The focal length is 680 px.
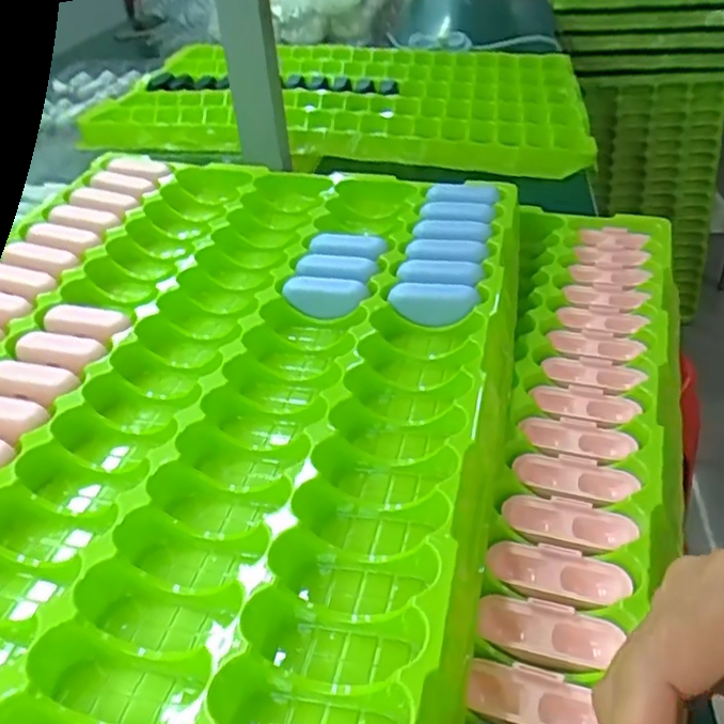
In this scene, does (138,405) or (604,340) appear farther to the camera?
(604,340)

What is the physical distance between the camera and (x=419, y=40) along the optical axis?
3.416ft

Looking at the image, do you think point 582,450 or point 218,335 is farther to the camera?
point 218,335

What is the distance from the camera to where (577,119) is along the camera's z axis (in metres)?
0.75

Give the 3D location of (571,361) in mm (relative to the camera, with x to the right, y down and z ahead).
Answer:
(137, 0, 444)

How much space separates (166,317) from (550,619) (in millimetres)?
305

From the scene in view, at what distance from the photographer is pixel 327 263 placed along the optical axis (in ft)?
1.60

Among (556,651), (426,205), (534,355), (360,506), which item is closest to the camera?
(556,651)

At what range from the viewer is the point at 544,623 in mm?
300

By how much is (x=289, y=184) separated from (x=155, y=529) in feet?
1.21

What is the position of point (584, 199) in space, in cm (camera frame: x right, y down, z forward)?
(24.3, -17.7, 74.2)

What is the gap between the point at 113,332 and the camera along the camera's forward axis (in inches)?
17.55

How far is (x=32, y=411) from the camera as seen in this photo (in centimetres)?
38.2

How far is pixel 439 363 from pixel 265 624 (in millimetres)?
195

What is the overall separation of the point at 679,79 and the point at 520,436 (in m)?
1.39

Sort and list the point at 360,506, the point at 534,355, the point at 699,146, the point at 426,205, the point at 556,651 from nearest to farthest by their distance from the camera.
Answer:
the point at 556,651, the point at 360,506, the point at 534,355, the point at 426,205, the point at 699,146

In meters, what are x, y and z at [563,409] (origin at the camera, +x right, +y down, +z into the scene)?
(0.121, 0.028, 0.408)

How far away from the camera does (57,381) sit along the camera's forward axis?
0.40 metres

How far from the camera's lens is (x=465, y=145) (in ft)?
2.29

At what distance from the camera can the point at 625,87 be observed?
1.52 meters

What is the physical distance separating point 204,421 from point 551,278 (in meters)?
0.28

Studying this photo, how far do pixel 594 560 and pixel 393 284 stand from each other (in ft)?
0.74

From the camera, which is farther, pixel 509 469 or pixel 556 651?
pixel 509 469
